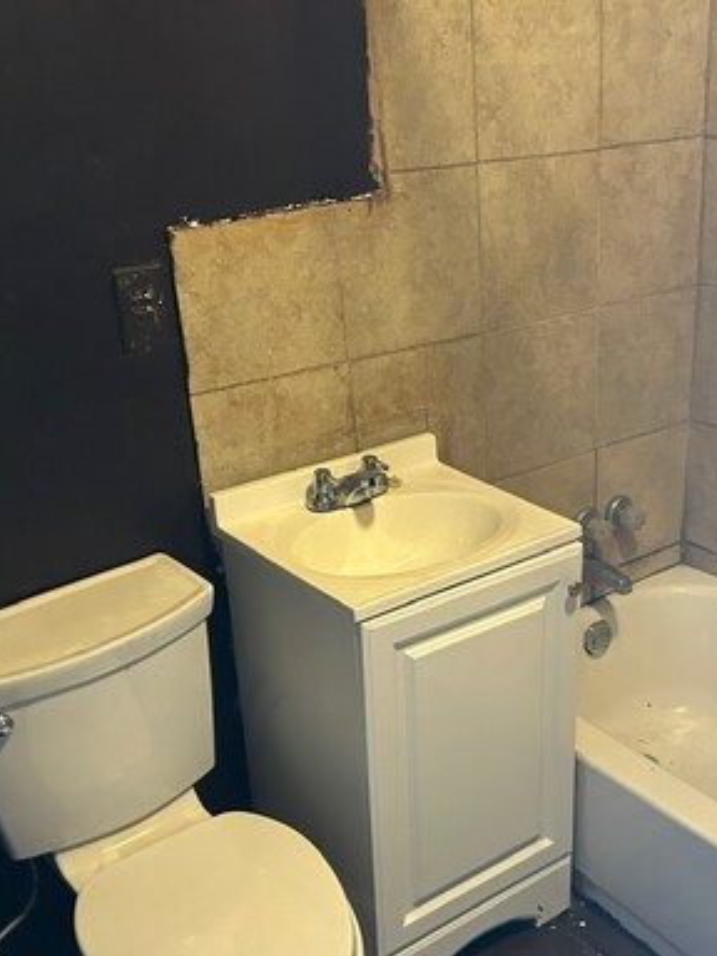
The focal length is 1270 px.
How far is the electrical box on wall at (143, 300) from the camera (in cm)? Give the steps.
Opposite edges: (135, 264), (148, 352)
True size ≈ 12.7 cm
Size in pixels = √((148 − 135)² + (352 − 264)²) = 89 px
Distance from the camera = focal length × true size / size in pixels = 1270 × 12.7 / 89 = 181.2 cm
